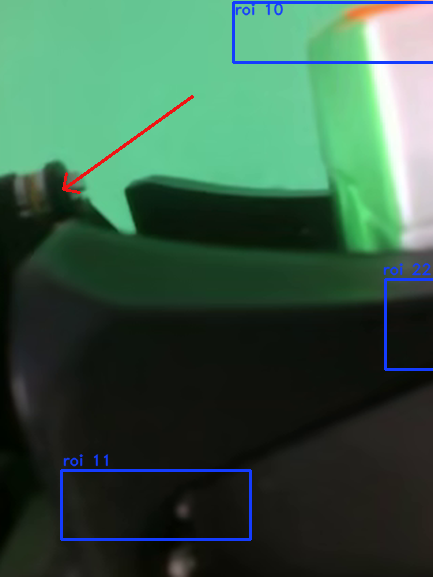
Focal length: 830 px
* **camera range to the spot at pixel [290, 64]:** 38.0 centimeters
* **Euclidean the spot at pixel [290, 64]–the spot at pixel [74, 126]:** 13.3 centimeters
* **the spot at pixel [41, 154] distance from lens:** 46.0 centimeters
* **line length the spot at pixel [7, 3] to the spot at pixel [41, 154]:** 10.3 centimeters
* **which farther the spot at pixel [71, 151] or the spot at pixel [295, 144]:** the spot at pixel [71, 151]
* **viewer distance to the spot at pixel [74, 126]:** 44.9 centimeters
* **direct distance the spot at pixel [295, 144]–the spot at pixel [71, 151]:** 13.7 centimeters
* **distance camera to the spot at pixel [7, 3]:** 48.8 centimeters
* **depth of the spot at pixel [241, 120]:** 39.1 centimeters
